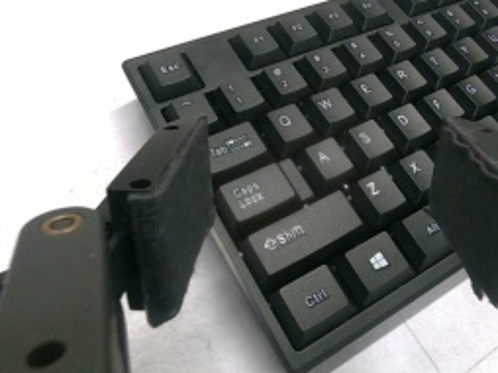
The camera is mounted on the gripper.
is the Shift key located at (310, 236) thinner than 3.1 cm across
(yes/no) yes
